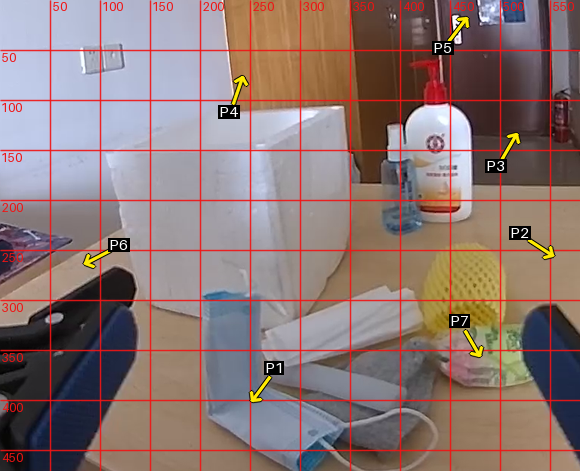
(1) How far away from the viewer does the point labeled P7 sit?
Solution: It's about 299 millimetres away.
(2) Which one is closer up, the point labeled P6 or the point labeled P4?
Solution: Should be the point labeled P6.
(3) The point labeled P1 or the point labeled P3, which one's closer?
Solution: The point labeled P1 is nearer.
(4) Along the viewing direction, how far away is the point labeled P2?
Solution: I'd estimate 432 millimetres.
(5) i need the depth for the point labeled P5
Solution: Somewhere near 3552 millimetres.
